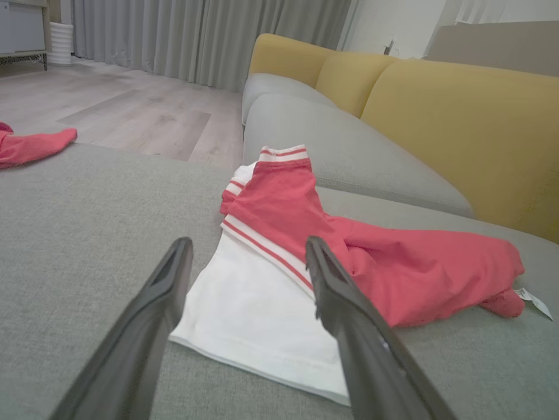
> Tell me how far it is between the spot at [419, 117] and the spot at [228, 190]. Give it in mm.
About 1103 mm apart.
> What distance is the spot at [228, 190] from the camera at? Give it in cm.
Somewhere near 28.9 cm.
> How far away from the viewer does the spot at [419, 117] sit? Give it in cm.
Looks like 116.1 cm.
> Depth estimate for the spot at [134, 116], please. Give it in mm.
It's roughly 1742 mm from the lens.
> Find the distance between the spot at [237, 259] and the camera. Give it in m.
Roughly 0.249 m from the viewpoint.
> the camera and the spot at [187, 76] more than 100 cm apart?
Yes
